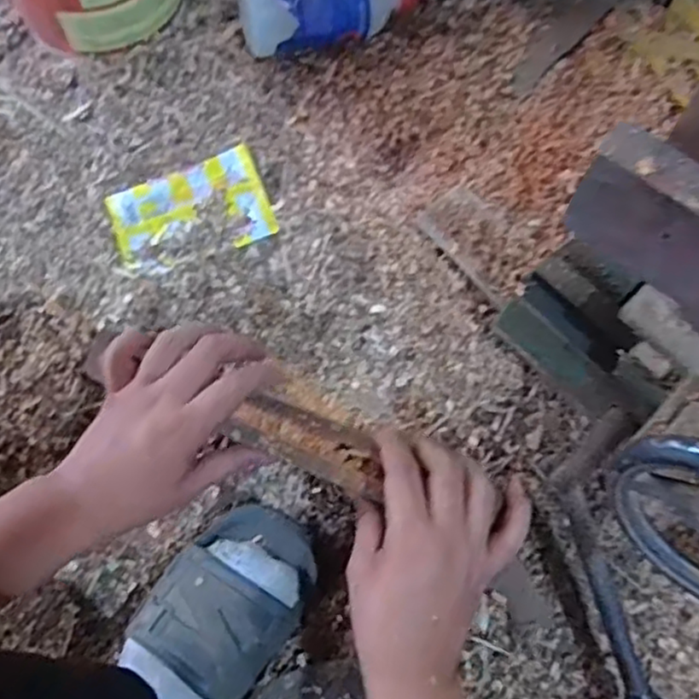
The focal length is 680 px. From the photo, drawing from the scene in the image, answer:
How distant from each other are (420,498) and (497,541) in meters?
0.058

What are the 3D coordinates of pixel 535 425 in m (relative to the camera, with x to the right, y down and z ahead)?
(0.158, 0.065, 0.578)

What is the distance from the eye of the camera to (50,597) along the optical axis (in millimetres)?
591

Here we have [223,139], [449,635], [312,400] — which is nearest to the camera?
[449,635]

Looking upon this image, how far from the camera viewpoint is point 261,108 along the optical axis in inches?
28.20

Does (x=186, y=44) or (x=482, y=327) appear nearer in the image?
(x=482, y=327)

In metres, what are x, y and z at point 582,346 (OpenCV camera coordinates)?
(0.174, -0.002, 0.506)

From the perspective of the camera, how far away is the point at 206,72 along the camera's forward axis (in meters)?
0.738

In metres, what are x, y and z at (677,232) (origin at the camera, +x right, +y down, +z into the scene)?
(0.192, -0.068, 0.398)

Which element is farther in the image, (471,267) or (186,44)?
(186,44)

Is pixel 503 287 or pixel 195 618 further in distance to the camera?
pixel 503 287

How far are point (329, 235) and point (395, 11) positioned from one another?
282 millimetres

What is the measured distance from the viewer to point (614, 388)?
501mm

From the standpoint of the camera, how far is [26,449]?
23.12 inches

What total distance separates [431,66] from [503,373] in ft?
1.153

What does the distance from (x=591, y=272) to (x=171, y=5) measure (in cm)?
55.3

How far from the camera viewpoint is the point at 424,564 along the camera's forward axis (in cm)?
41.0

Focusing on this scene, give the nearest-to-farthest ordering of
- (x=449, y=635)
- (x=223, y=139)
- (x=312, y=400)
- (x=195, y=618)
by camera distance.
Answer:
(x=449, y=635) → (x=195, y=618) → (x=312, y=400) → (x=223, y=139)

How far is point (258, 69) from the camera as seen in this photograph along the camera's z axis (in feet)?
2.401

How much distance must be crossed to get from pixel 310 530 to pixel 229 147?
39.5 centimetres

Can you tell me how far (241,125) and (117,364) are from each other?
13.91 inches

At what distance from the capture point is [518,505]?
44.0cm

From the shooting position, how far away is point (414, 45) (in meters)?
0.745
